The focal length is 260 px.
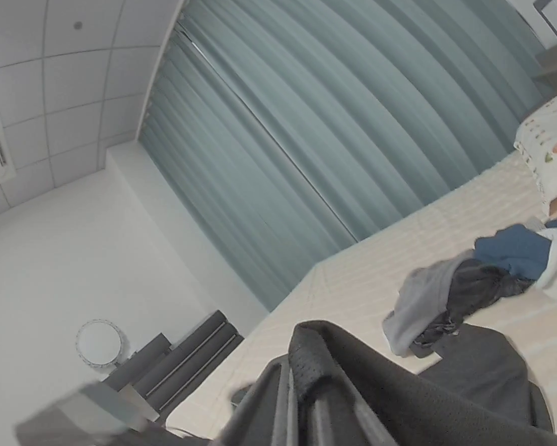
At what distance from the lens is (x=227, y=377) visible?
1.095 metres

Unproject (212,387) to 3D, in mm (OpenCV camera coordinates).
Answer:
(-320, 776, 1103)

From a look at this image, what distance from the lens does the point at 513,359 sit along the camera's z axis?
0.877ft

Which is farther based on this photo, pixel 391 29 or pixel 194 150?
pixel 194 150

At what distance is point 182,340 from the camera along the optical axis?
8.293ft

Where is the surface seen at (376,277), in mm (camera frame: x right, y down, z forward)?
(380, 212, 958)

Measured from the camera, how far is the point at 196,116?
235.5 centimetres

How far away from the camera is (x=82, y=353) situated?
84.98 inches

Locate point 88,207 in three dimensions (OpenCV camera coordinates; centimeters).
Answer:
(-236.9, -18.4, 285.8)

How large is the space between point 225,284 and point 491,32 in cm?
318.3

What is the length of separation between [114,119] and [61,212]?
1.302m

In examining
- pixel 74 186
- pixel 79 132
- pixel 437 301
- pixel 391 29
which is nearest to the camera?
pixel 437 301

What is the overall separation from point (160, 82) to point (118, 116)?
62.5cm

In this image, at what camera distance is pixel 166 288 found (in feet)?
9.690

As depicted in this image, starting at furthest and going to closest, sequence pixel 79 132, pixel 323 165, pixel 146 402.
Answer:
1. pixel 79 132
2. pixel 146 402
3. pixel 323 165

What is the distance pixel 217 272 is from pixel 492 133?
9.360 feet

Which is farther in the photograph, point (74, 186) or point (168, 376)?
point (74, 186)

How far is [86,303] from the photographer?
2416mm

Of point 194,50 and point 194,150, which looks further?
point 194,150

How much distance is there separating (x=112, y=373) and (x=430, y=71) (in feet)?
11.159

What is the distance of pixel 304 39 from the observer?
1478 mm

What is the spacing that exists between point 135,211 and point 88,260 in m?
0.814

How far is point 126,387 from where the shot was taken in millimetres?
2084
